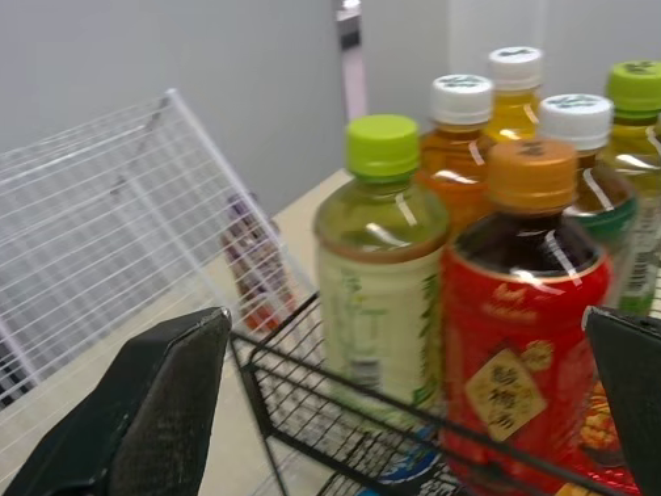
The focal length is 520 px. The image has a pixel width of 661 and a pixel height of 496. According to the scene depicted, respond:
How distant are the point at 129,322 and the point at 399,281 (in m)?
0.476

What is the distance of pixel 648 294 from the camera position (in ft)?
0.964

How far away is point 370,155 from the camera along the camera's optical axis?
202mm

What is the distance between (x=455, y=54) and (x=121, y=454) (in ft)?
3.028

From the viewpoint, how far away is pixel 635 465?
0.260 feet

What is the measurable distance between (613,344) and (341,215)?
13.9cm

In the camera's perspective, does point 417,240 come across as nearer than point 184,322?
No

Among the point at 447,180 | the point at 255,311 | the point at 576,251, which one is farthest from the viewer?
the point at 255,311

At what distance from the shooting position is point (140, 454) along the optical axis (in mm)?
64

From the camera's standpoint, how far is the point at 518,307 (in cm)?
17.5

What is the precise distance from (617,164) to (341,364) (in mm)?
169

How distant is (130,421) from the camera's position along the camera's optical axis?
62 mm

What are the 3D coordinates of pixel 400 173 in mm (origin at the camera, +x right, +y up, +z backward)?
(29, 30, -208)

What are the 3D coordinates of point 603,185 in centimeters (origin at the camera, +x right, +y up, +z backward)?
(12.2, 2.8, -22.0)

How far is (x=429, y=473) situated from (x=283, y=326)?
13.7cm

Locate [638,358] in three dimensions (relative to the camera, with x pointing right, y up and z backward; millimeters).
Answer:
(50, -18, -79)

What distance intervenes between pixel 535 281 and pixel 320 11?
2.859ft

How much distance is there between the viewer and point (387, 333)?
0.222 metres

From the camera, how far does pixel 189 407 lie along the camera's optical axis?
79mm

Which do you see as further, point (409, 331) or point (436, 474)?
point (436, 474)

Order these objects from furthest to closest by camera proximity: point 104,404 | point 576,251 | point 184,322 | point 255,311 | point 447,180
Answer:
1. point 255,311
2. point 447,180
3. point 576,251
4. point 184,322
5. point 104,404

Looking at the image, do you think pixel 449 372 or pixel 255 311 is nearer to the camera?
pixel 449 372

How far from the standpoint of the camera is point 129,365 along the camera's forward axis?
0.073m
